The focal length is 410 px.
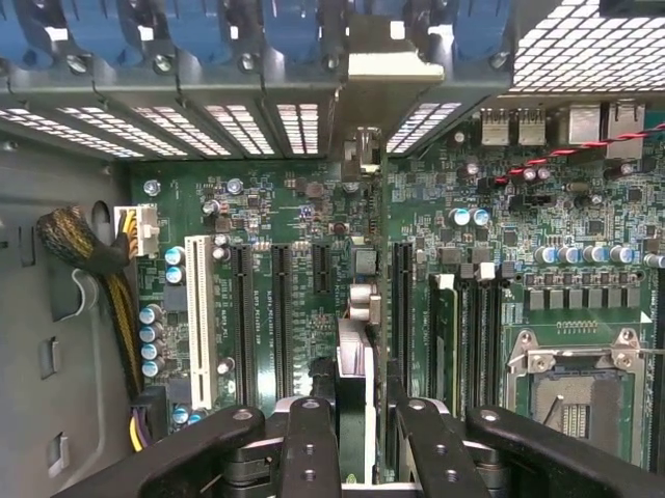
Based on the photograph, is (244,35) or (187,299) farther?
(187,299)

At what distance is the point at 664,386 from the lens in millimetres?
219

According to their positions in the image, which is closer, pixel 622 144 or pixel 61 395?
pixel 61 395

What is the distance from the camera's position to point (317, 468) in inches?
3.04

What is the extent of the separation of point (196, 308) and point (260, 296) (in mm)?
32

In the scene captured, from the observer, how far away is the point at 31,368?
0.143 m

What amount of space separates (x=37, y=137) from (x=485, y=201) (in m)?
0.194

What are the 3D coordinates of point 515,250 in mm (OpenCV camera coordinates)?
(97, -2, 213)

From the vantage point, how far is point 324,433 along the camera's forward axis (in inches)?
3.63

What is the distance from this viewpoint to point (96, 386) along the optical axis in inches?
7.20

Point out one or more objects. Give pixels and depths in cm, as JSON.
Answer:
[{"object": "motherboard", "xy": [311, 208], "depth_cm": 20.9}, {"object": "processor socket", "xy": [572, 398], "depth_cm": 21.8}, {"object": "gpu", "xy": [355, 365], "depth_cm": 12.7}]

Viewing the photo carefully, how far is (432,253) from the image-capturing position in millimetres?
212

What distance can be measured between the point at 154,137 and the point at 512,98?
0.485ft

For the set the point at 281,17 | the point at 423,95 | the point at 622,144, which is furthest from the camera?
the point at 622,144

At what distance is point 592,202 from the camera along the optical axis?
202 millimetres

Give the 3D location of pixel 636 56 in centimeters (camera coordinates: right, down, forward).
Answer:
(10.1, -6.6, 13.4)

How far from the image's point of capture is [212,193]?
0.207 metres

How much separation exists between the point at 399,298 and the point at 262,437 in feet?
0.393
